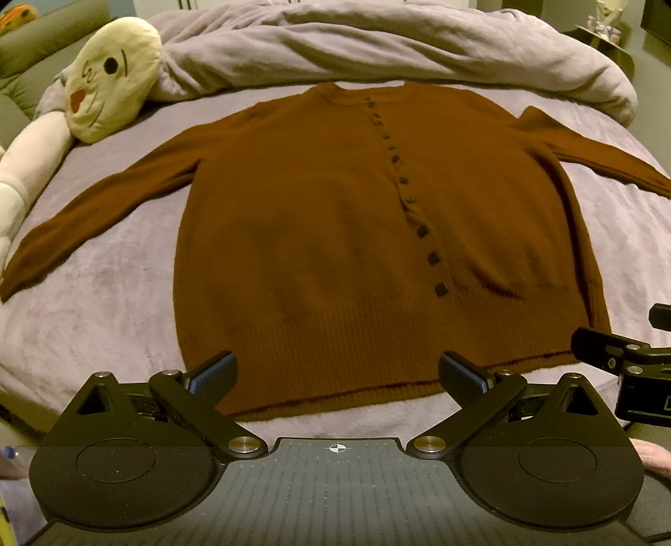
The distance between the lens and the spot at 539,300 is 23.7 centimetres.
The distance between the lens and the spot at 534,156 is 32.0 centimetres.
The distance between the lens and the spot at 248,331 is 24.1 centimetres.
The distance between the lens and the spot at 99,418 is 5.6 centimetres.
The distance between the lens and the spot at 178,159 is 38.5 centimetres.
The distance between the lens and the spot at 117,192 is 36.1 centimetres.
